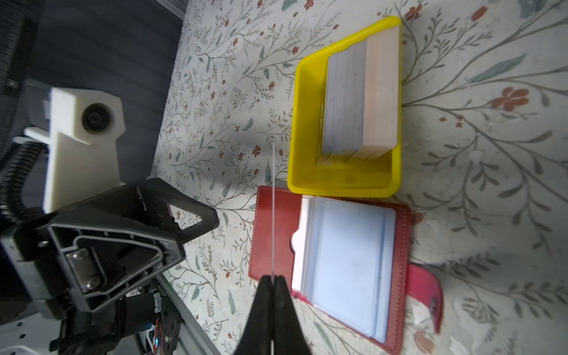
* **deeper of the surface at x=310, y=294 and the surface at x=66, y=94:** The surface at x=310, y=294.
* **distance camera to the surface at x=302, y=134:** 20.3 centimeters.
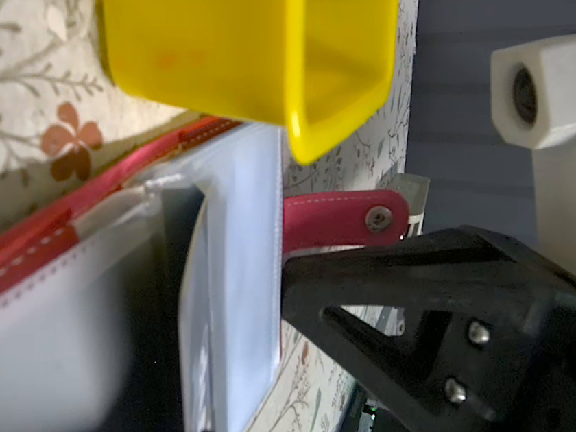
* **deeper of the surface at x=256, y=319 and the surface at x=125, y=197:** The surface at x=256, y=319.
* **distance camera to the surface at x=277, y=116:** 6.6 centimeters.
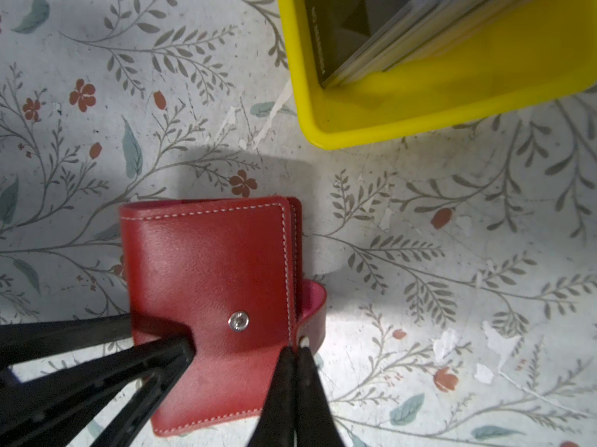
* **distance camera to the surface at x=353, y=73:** 10.7 centimeters.
